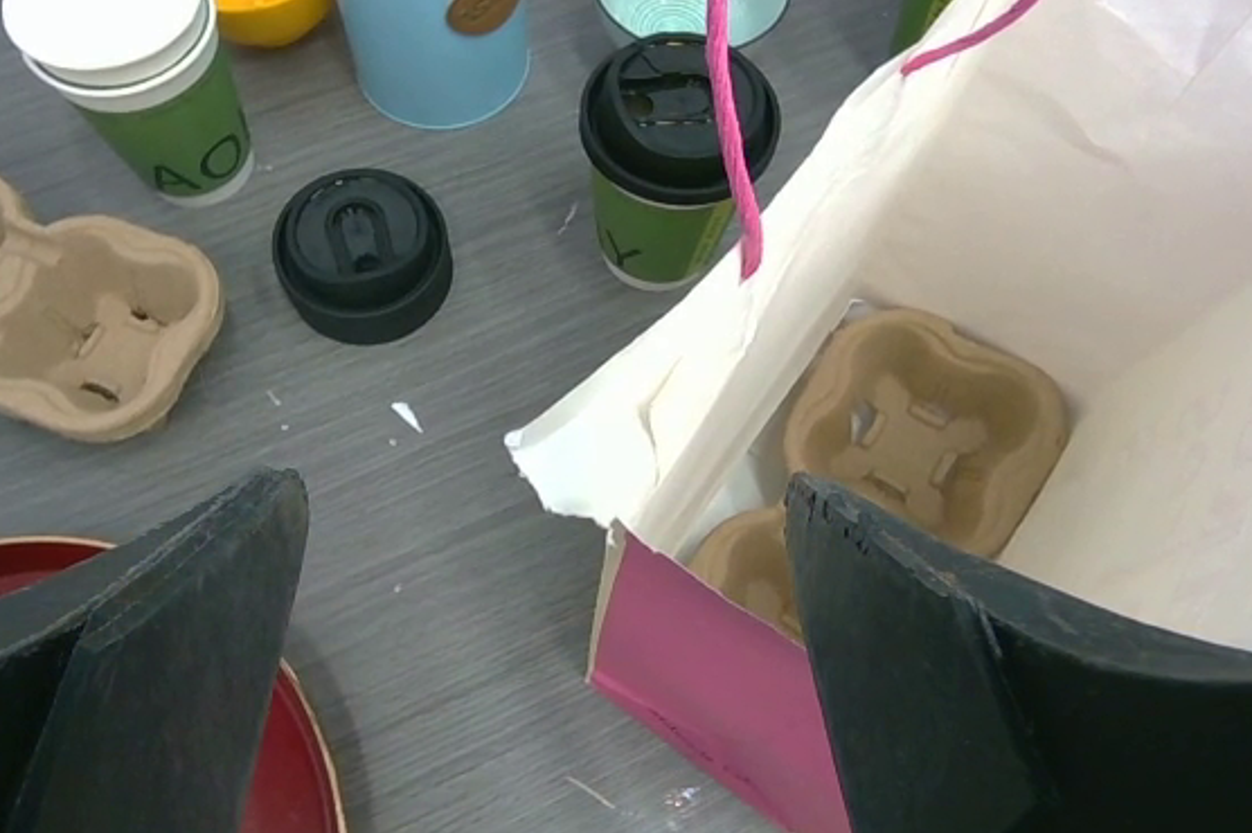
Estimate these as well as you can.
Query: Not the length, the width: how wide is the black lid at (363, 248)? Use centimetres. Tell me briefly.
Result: In reality, the black lid at (363, 248) is 8.6 cm wide.
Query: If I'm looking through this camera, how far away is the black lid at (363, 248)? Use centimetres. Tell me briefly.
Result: In this image, the depth of the black lid at (363, 248) is roughly 44.0 cm.
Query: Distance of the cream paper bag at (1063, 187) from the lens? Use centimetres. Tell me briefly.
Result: The cream paper bag at (1063, 187) sits 29.4 cm from the camera.
